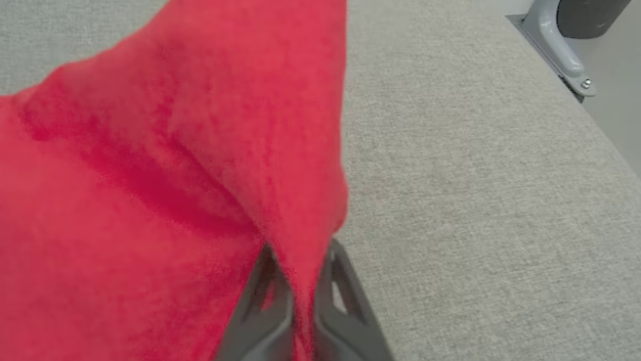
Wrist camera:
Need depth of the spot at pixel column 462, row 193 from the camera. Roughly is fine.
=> 9in
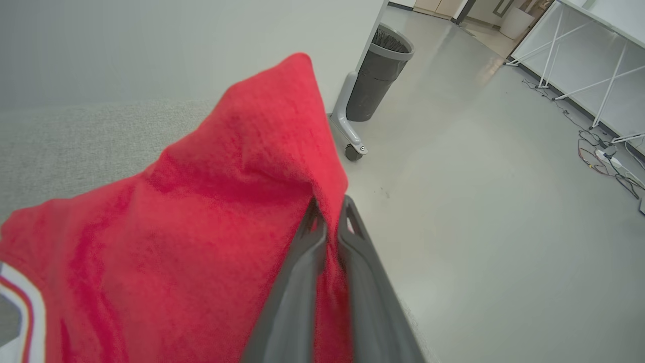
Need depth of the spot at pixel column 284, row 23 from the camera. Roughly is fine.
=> 22in
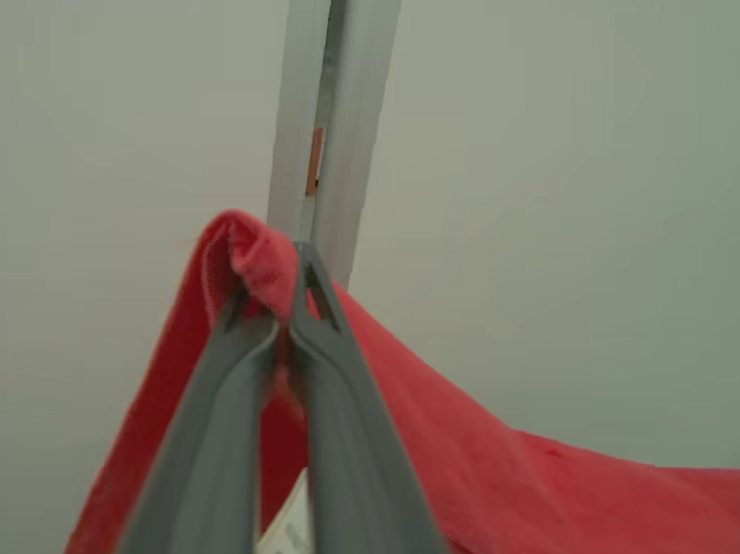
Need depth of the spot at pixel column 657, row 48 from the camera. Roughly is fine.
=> 18in
